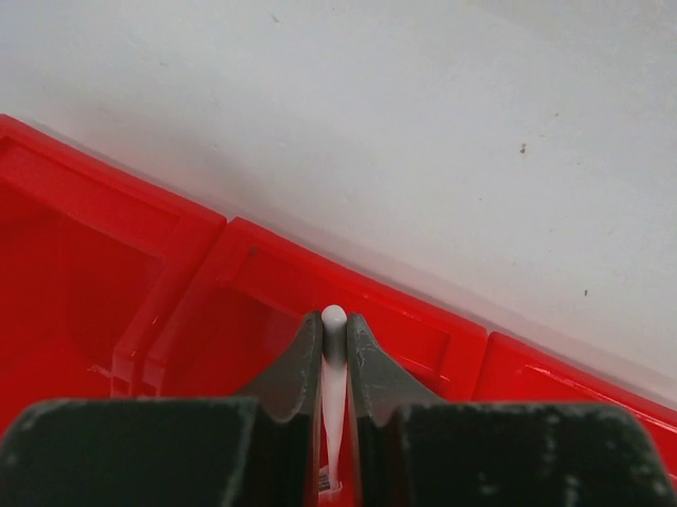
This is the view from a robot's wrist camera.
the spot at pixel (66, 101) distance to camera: 19.3 centimetres
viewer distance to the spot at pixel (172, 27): 16.6 centimetres
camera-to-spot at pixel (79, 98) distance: 19.0 centimetres
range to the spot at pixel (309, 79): 16.2 centimetres
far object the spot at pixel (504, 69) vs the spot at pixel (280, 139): the spot at pixel (280, 139)
